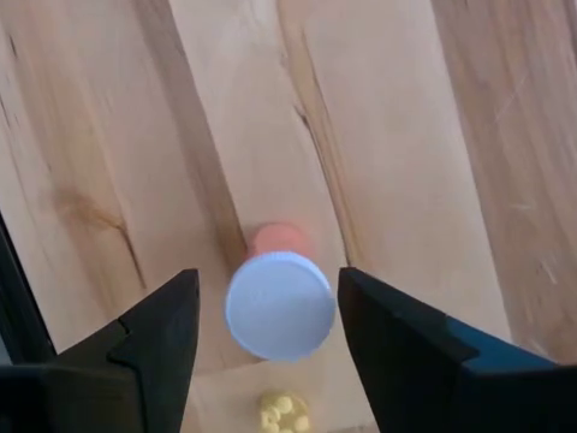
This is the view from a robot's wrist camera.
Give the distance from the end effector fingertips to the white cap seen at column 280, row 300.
0.018 metres.
